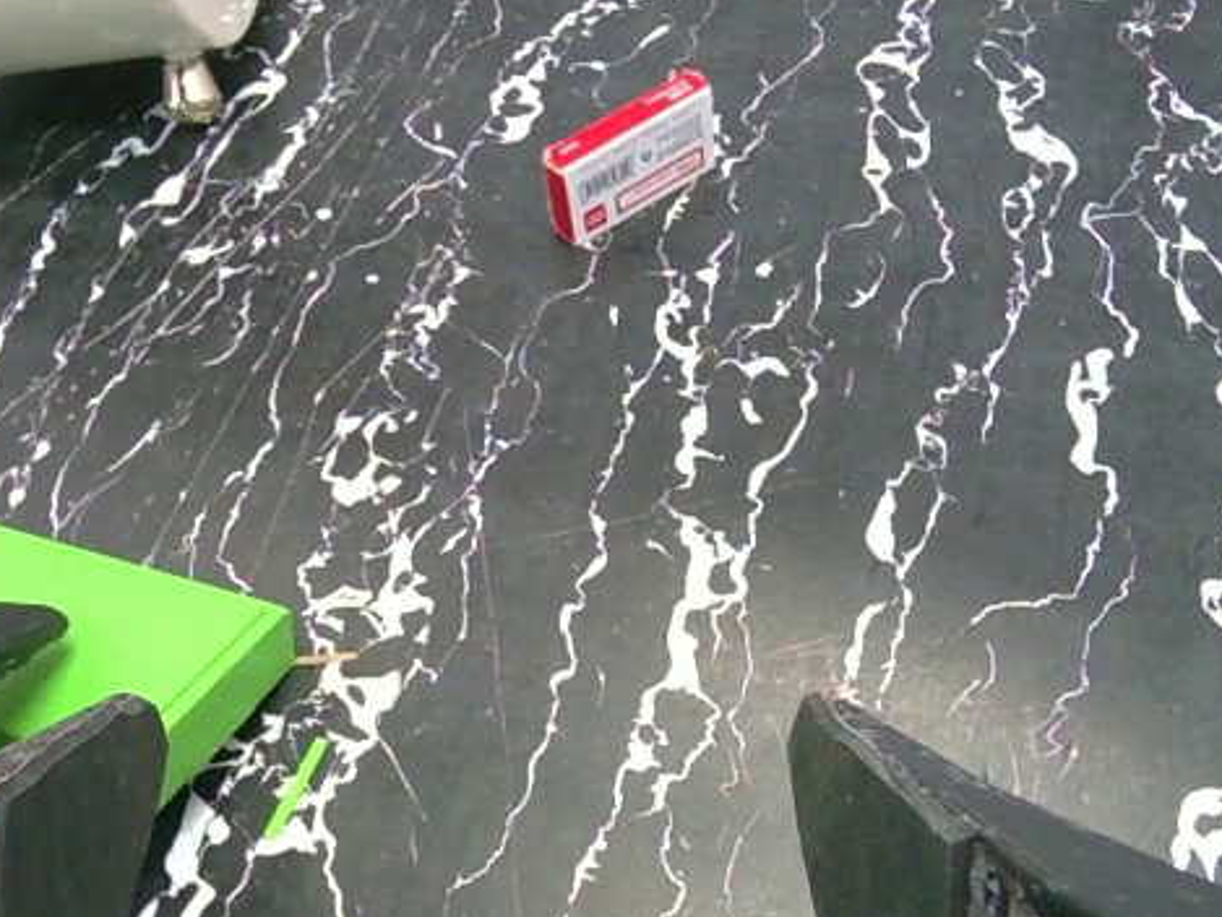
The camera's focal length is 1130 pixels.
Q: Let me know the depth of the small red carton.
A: about 17 inches
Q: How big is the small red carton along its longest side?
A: about 3 inches
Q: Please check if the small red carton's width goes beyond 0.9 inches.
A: yes
